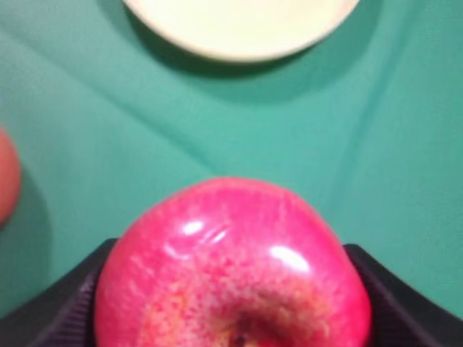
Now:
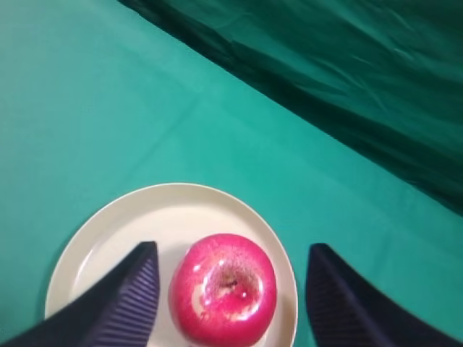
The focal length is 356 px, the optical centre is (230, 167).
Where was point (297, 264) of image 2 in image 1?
out of view
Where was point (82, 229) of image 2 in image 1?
out of view
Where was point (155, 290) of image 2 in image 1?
on the gripper
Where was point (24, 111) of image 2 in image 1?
out of view
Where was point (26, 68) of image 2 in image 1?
out of view
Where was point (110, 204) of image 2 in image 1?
out of view
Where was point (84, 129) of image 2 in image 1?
out of view
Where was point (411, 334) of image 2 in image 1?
on the gripper
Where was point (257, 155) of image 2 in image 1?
out of view
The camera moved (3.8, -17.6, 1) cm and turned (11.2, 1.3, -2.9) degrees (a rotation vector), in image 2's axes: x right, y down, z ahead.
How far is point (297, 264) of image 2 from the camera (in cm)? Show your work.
Same point in image 1: out of view, so can't triangulate
Depth: about 31.1 cm
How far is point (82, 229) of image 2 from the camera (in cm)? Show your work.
Same point in image 1: out of view, so can't triangulate
Depth: about 28.6 cm
